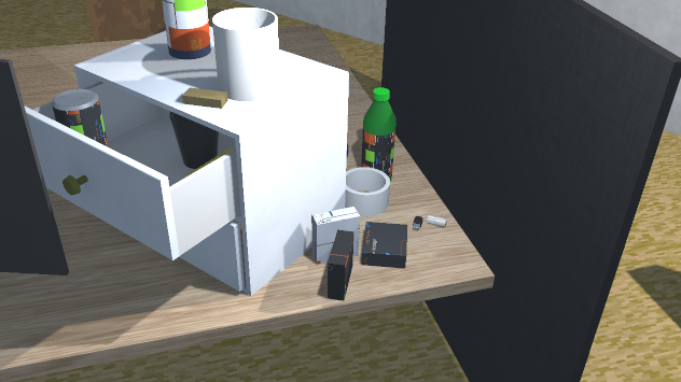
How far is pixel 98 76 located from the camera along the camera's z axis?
103.9cm

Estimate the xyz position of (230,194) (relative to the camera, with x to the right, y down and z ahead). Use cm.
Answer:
(-15.4, 0.4, 95.1)

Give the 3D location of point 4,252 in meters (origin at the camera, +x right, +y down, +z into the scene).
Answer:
(-0.476, 0.087, 0.966)

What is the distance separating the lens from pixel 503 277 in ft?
5.13

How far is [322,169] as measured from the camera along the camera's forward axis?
110.3 cm

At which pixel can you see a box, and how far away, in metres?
(339, 265), 1.017 metres

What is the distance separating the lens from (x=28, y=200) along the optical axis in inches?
35.86

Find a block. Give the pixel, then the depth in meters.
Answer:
(205, 98), 0.955 meters

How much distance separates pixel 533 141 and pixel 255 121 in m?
0.65

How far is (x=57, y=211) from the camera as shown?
123.3 cm

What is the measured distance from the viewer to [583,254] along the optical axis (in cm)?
123.9

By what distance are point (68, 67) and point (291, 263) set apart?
38.16 inches

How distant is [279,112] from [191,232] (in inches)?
8.13

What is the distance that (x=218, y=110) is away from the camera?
95.4 cm

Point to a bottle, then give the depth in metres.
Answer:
(379, 133), 1.255 metres

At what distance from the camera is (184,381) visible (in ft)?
6.02
